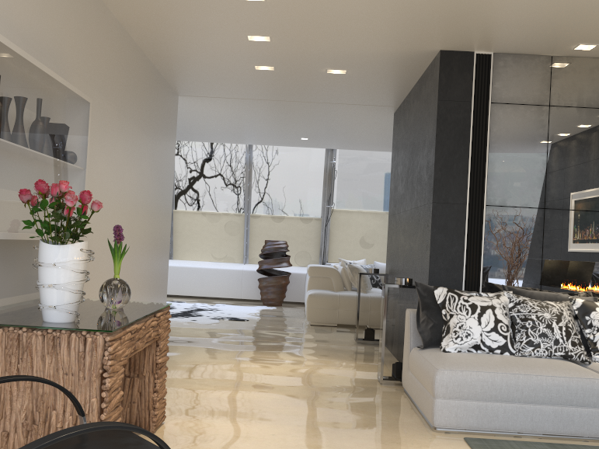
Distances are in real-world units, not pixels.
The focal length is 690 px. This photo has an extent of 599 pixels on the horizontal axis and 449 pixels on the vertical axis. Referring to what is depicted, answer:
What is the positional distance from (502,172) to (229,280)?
829 centimetres

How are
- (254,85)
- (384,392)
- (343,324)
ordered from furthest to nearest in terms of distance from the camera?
(343,324) → (254,85) → (384,392)

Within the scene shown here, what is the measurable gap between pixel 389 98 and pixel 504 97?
2.15m

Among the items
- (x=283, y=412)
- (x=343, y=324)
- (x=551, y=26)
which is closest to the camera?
(x=283, y=412)

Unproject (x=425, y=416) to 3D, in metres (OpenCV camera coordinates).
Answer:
(0.87, 1.33, 4.77)

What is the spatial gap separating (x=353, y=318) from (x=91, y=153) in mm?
5829

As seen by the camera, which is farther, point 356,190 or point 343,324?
point 356,190

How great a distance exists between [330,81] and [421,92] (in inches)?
39.7

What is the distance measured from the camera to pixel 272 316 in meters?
11.0

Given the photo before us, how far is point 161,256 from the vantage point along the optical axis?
25.7 ft

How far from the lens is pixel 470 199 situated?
19.4ft

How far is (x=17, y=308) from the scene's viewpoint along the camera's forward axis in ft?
11.6

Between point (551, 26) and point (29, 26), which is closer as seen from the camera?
point (29, 26)

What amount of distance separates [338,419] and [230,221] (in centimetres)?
934

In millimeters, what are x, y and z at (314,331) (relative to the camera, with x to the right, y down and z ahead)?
(200, 1461, 9416)

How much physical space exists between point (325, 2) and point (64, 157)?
217cm

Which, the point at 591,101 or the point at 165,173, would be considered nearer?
the point at 591,101

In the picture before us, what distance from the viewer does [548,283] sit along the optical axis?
5.88 meters

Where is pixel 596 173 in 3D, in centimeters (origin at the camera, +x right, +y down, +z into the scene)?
(252, -43, 591)

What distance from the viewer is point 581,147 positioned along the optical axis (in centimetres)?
592

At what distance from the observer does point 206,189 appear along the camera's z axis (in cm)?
1365

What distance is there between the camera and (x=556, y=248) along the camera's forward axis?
19.3 feet

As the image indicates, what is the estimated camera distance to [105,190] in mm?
5443
